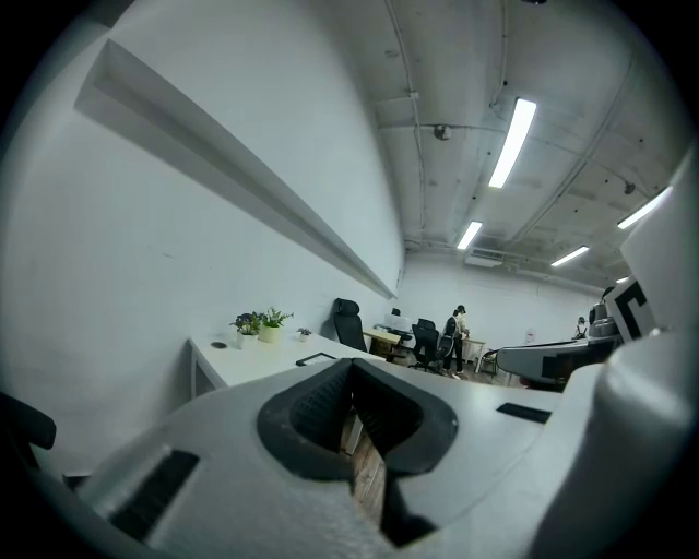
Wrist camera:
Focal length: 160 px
Q1. Point (327, 328) — depth? Give it in centimeters. Just the number.
A1. 153

Q2. Distance of point (371, 356) from camera < 200 cm?
A2. Yes.

Q3. How far back from point (279, 165) is point (473, 331) along the optical axis? Give it in centimeters. Just the number.
A3. 334

Q4. Tell me the distance from the viewpoint to point (473, 164). Give it in centimeters. Just the number.
A4. 181

